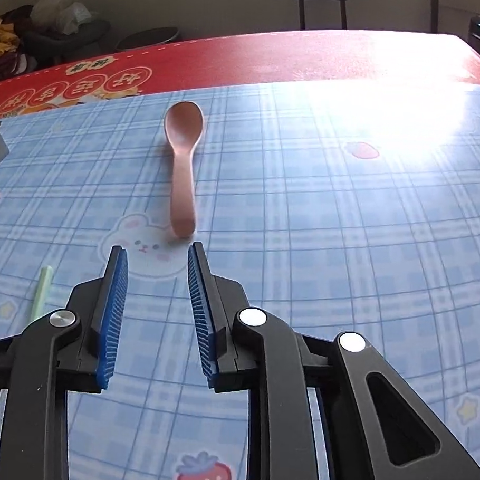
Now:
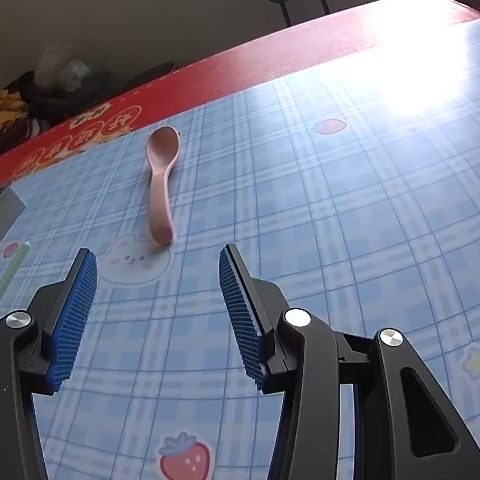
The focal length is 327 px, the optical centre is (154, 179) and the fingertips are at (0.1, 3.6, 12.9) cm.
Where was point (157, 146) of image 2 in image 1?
[179, 122]
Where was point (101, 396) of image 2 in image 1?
[108, 404]
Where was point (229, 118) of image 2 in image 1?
[255, 109]
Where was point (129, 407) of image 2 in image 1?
[142, 419]
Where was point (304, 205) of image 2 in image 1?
[337, 229]
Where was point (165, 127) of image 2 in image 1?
[186, 101]
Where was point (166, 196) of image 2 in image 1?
[191, 183]
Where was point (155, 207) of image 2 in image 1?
[179, 193]
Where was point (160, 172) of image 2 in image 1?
[183, 152]
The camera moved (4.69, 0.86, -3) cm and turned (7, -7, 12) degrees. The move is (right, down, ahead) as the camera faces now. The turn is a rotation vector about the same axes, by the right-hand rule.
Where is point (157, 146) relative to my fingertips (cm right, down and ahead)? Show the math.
Match in image 1: (179, 122)
Lens distortion: small
Without the rotation = (179, 122) rotated by (-7, 7, -12) degrees = (211, 154)
Parallax in x = 211 − 157 = 54 px
Pixels from centre = 211 − 154 = 57 px
Depth = (focal length × move right − pixels from centre × move ahead) / parallax = (327 × 4.69 − 57 × (-3)) / 54 = (1533.63 − (-171)) / 54 = 1704.63 / 54 = 31.6 cm
Right of the camera = (x − centre x) × depth / focal length = (157 − 154) × 31.6 / 327 = 0.3 cm
Down from the camera = (y − centre y) × depth / focal length = (146 − 179) × 31.6 / 327 = -3.2 cm
Offset = (right, down, depth) − fingertips = (0.3, -3.2, 31.6) − (0.1, 3.6, 12.9) = (0.2, -6.8, 18.7) cm
Is that point where the fingertips would close? no
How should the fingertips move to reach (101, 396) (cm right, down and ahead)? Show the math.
Match in image 1: (108, 404)
Lens distortion: too large to triangulate
Estimated depth ≈ 15.1 cm
Right of the camera ≈ -3.0 cm
Down from the camera ≈ 12.1 cm
Offset = (right, down, depth) − fingertips = (-3.0, 12.1, 15.1) − (0.1, 3.6, 12.9) = (-3.1, 8.5, 2.2) cm
Is that point where the fingertips would close? no
